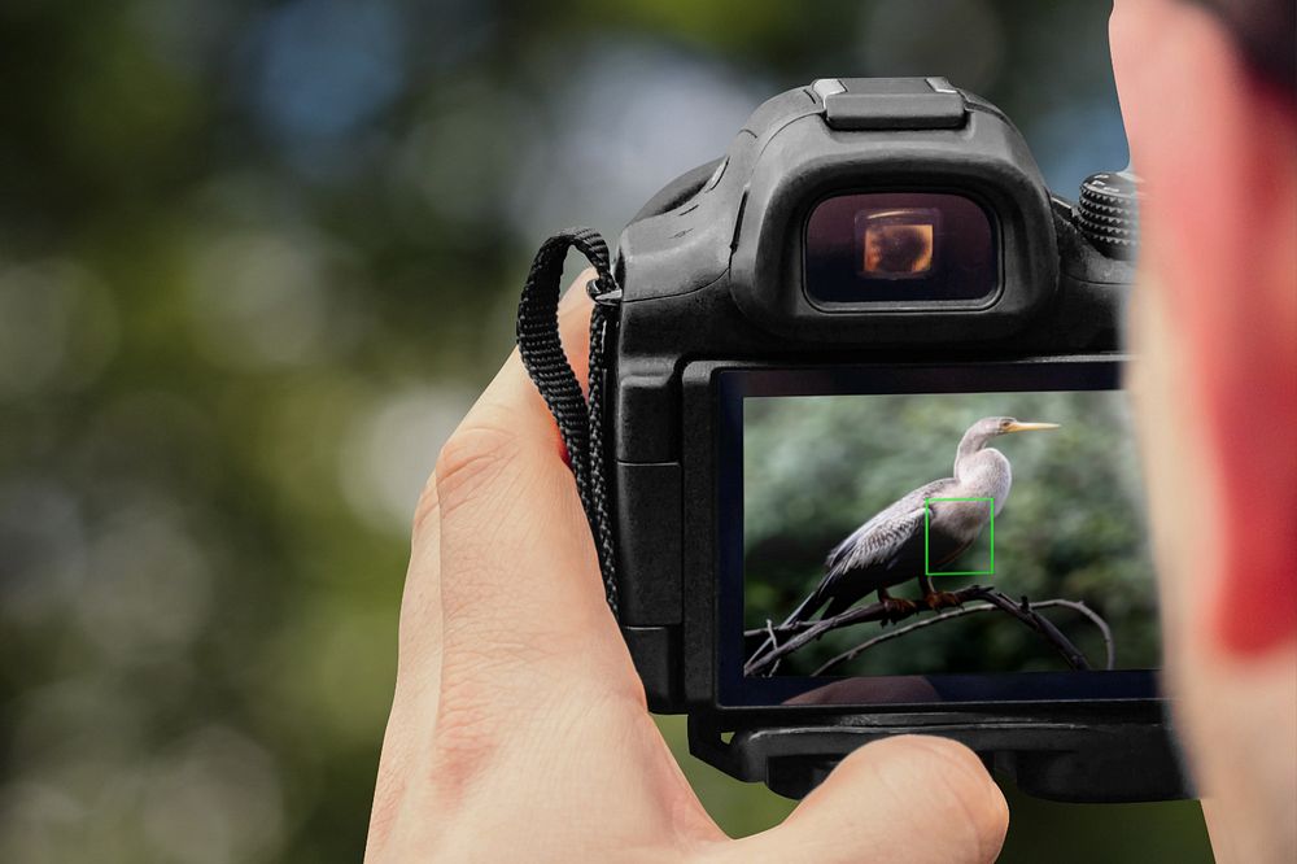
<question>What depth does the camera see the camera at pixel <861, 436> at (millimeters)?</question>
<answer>About 289mm from the camera.</answer>
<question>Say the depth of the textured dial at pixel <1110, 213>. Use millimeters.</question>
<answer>The textured dial at pixel <1110, 213> sits about 293mm away.</answer>
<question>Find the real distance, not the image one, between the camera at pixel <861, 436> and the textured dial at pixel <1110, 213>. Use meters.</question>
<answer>It comes to 0.047m.</answer>
